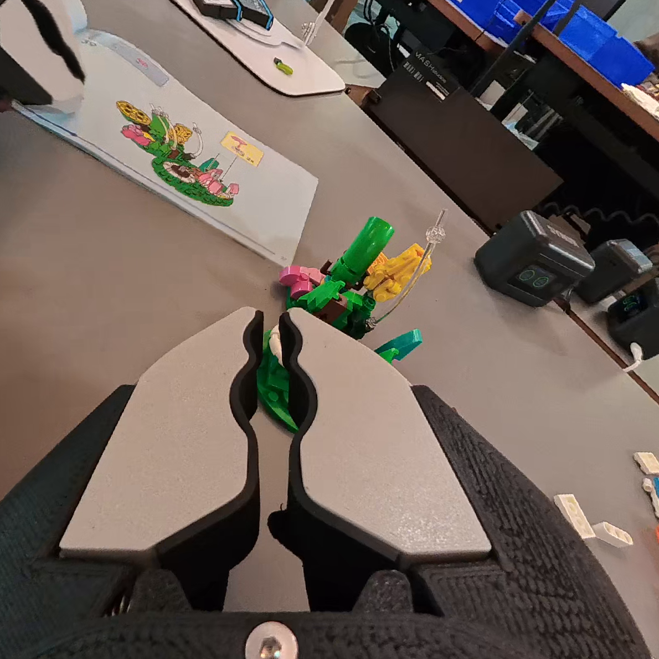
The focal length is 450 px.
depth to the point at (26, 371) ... 14 centimetres.
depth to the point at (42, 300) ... 16 centimetres.
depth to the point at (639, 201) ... 155 centimetres.
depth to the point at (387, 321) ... 30 centimetres.
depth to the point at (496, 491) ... 8 centimetres.
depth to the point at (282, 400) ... 20 centimetres.
